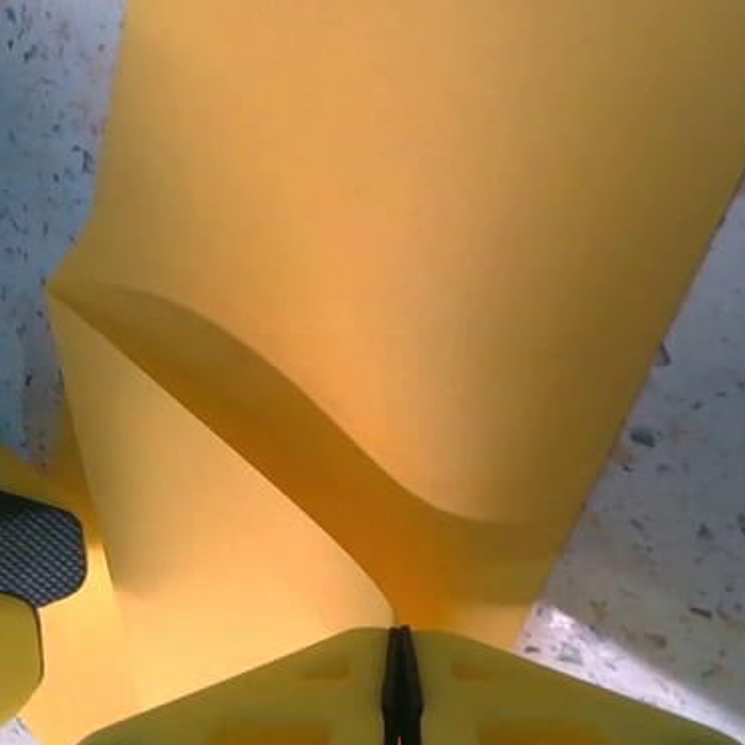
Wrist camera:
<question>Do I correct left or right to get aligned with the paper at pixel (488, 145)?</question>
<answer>right</answer>
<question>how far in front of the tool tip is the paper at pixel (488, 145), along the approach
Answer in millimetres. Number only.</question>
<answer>29</answer>
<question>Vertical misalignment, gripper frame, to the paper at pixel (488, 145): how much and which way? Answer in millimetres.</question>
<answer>up by 55</answer>
